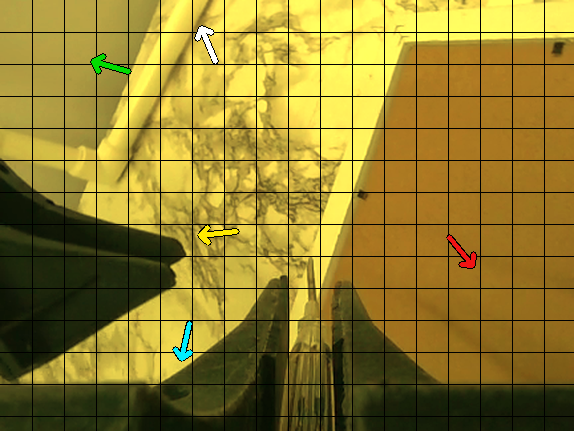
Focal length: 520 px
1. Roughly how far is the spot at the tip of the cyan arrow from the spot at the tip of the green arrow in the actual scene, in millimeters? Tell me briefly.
About 425 mm.
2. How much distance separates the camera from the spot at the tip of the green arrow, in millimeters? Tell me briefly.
Somewhere near 675 mm.
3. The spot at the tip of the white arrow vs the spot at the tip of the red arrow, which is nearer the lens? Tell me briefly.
The spot at the tip of the red arrow sits closer.
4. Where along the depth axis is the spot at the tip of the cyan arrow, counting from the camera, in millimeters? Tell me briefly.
424 mm.
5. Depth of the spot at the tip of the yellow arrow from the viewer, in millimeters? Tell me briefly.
Roughly 446 mm from the viewpoint.
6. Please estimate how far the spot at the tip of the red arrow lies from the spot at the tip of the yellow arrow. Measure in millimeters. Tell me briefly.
I'd say 268 mm.
